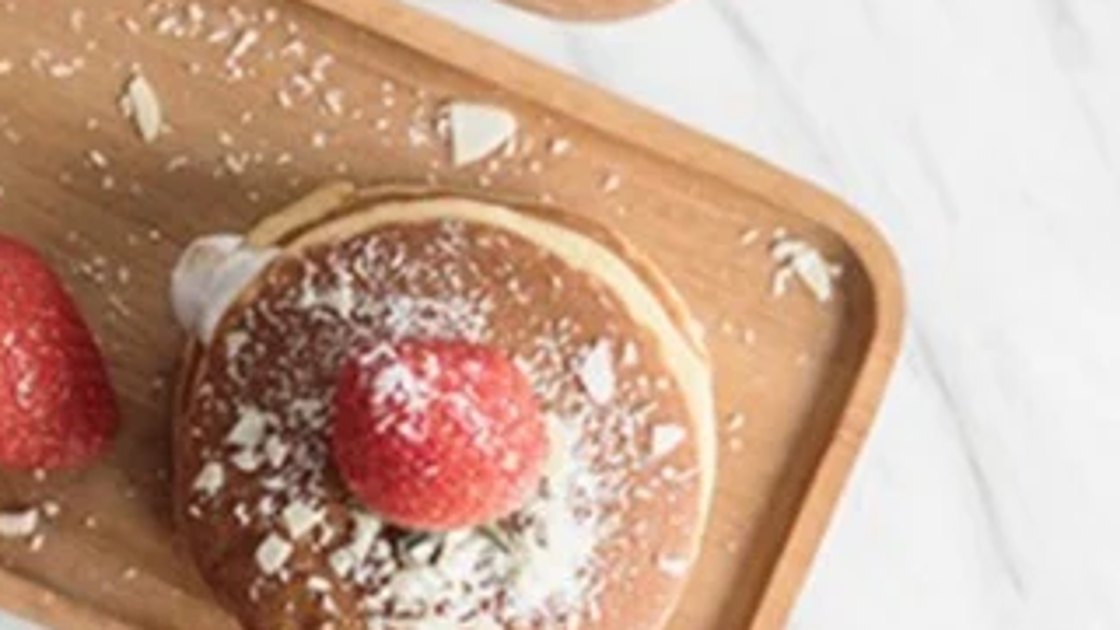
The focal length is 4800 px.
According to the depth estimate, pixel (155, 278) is 29.7 inches from the camera.
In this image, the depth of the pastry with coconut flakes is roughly 27.9 inches.
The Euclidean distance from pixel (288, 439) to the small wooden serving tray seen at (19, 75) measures 3.1 inches.
